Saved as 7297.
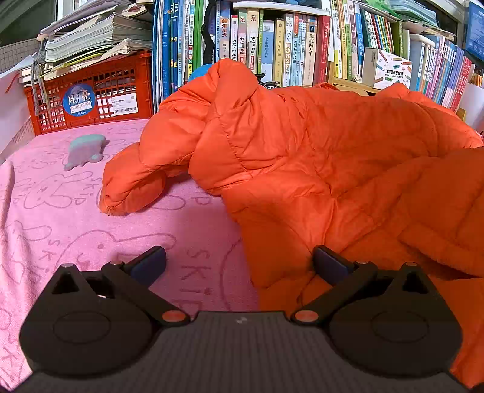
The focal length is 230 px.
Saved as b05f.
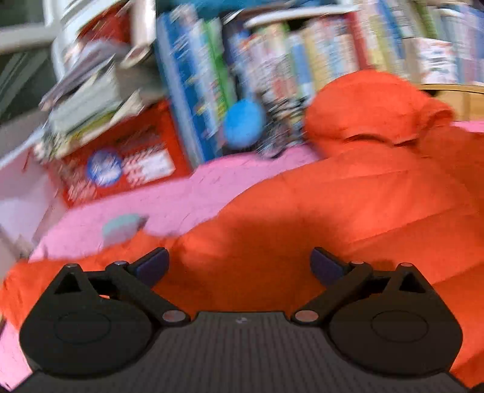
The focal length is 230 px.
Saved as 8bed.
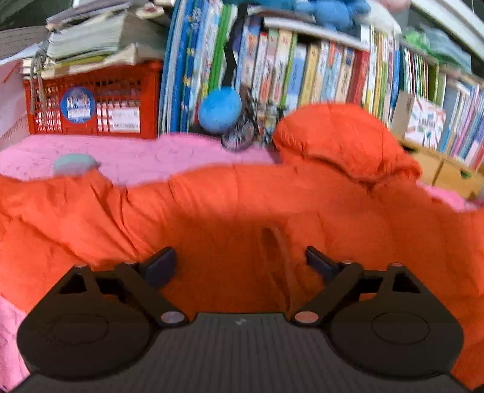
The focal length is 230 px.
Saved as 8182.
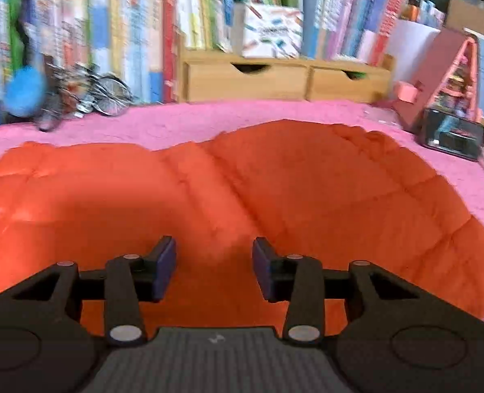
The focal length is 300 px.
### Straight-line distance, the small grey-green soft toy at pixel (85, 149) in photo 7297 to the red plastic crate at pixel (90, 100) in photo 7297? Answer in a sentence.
From the small grey-green soft toy at pixel (85, 149) in photo 7297 to the red plastic crate at pixel (90, 100) in photo 7297 it is 198mm.

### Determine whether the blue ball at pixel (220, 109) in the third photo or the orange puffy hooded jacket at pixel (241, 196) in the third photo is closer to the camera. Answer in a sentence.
Between the blue ball at pixel (220, 109) in the third photo and the orange puffy hooded jacket at pixel (241, 196) in the third photo, the one that comes first in depth is the orange puffy hooded jacket.

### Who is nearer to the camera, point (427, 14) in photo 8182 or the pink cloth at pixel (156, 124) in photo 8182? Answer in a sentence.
Comparing point (427, 14) in photo 8182 and the pink cloth at pixel (156, 124) in photo 8182, the smaller distance from the camera belongs to the pink cloth at pixel (156, 124) in photo 8182.

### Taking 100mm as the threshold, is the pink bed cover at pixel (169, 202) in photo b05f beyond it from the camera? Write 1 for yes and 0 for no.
1

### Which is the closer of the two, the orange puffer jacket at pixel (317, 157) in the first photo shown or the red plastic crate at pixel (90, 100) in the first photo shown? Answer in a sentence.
The nearer to the camera, of the orange puffer jacket at pixel (317, 157) in the first photo shown and the red plastic crate at pixel (90, 100) in the first photo shown, is the orange puffer jacket.

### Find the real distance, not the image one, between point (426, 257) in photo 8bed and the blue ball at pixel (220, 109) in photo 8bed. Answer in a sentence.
From point (426, 257) in photo 8bed to the blue ball at pixel (220, 109) in photo 8bed it is 330mm.

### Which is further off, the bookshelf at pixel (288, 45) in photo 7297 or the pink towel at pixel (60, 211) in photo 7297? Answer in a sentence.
Of the two, the bookshelf at pixel (288, 45) in photo 7297 and the pink towel at pixel (60, 211) in photo 7297, the farther is the bookshelf.

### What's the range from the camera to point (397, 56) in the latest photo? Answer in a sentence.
Measured from the camera, point (397, 56) in the latest photo is 575mm away.

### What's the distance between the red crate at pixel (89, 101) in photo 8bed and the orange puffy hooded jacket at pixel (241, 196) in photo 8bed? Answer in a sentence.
The orange puffy hooded jacket at pixel (241, 196) in photo 8bed lies at a distance from the red crate at pixel (89, 101) in photo 8bed of about 374mm.

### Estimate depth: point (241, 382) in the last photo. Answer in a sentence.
Looking through the camera, point (241, 382) in the last photo is about 49mm away.

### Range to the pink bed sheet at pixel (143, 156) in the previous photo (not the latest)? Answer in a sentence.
Relative to the camera, the pink bed sheet at pixel (143, 156) in the previous photo (not the latest) sits at a depth of 309mm.

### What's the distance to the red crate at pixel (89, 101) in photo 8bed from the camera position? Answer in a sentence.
From where the picture was taken, the red crate at pixel (89, 101) in photo 8bed is about 332mm away.

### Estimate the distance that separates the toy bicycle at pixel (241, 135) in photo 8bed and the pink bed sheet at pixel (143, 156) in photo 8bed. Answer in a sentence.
distance from the toy bicycle at pixel (241, 135) in photo 8bed to the pink bed sheet at pixel (143, 156) in photo 8bed is roughly 158mm

